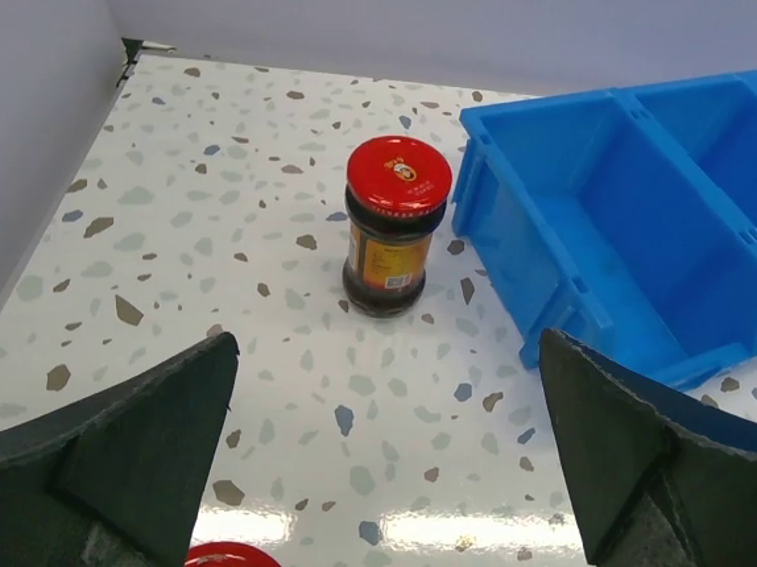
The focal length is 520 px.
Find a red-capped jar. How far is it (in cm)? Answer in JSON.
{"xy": [398, 174], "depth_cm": 31.7}
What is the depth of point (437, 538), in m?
0.320
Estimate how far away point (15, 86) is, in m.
0.416
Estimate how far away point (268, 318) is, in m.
0.395
